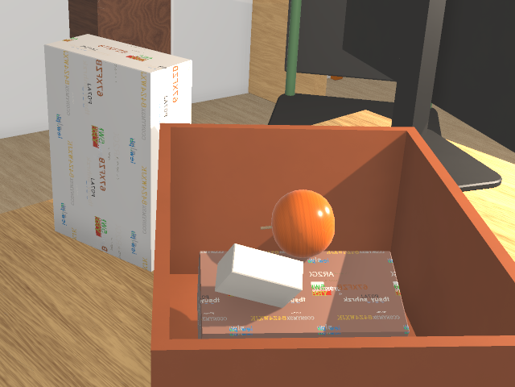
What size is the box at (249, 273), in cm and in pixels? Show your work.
Real size ~ 7.3 cm
Edges: (217, 265), (301, 286)
Apparent size = sqrt((301 - 217)**2 + (286 - 265)**2) = 87 px
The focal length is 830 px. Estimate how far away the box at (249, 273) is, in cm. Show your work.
Depth = focal length * real size / apparent size = 830 * 7.3 / 87 = 69.6 cm
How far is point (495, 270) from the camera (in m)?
0.611
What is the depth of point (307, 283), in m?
0.726
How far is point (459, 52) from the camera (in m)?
1.078
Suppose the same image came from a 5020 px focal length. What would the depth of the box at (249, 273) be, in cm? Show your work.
Depth = focal length * real size / apparent size = 5020 * 7.3 / 87 = 421.2 cm
